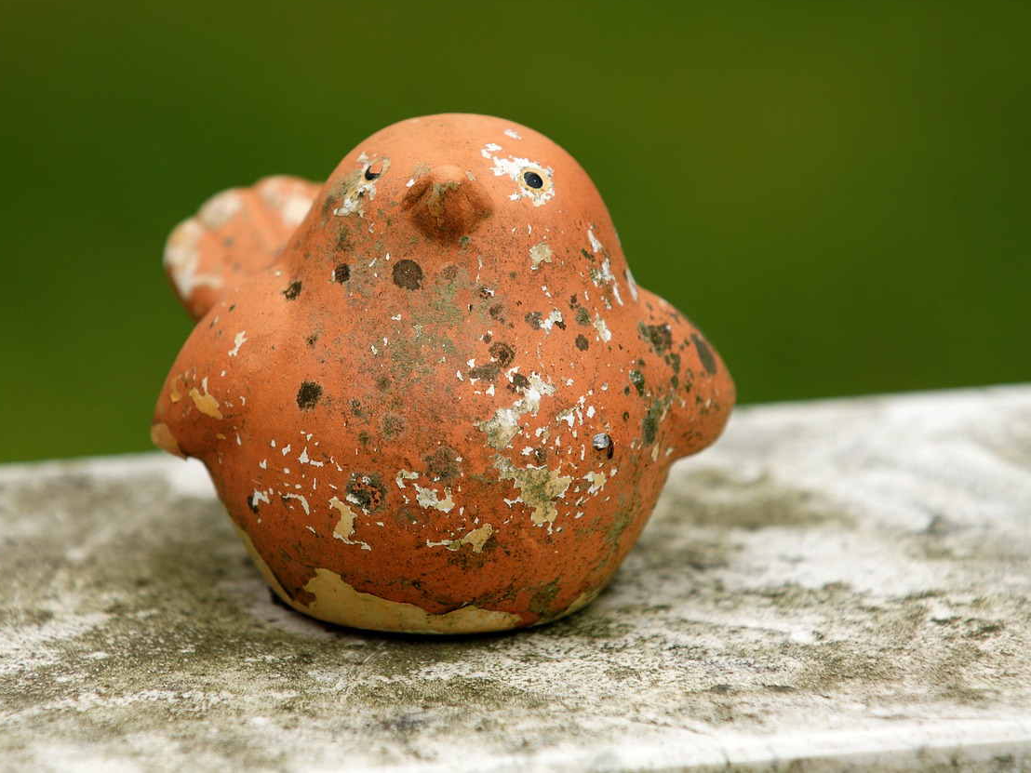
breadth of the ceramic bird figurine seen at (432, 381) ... 0.086m
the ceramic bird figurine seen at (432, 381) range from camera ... 0.296m
